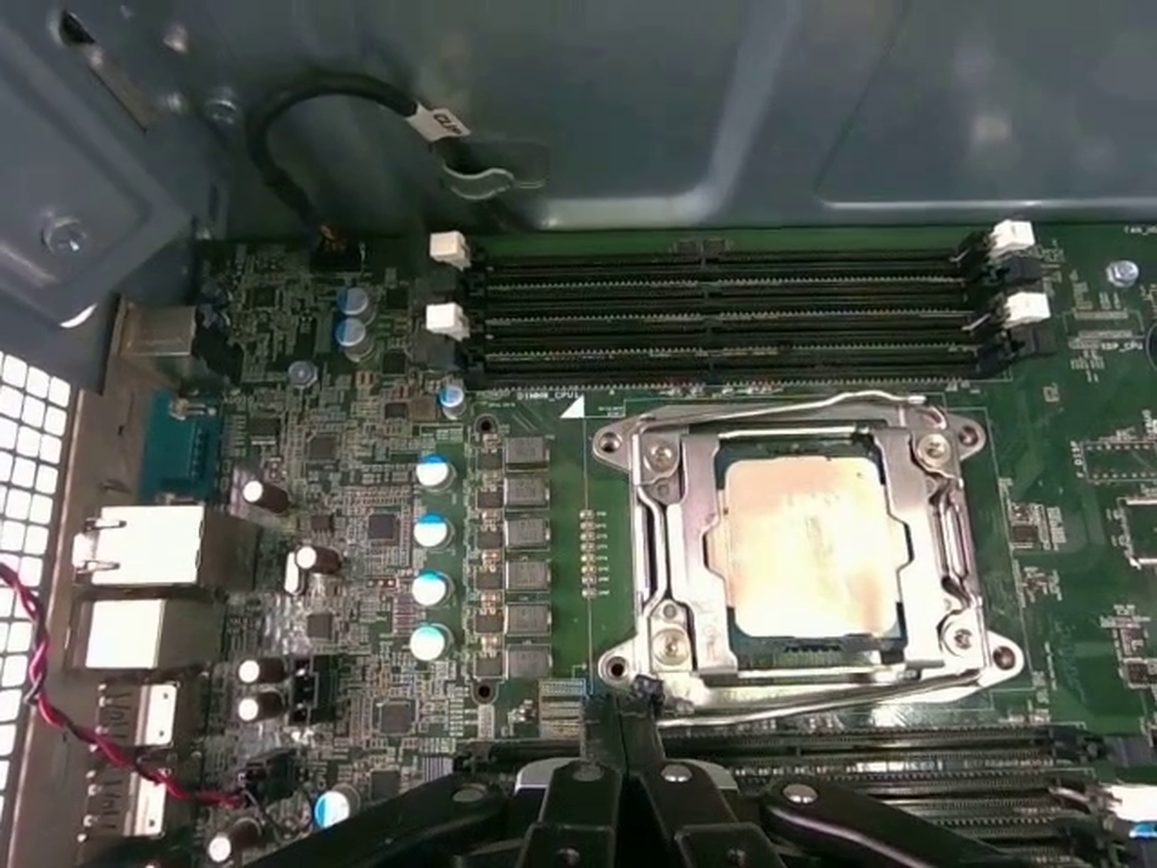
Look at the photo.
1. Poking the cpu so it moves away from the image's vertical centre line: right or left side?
left
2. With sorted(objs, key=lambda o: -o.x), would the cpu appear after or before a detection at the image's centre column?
before
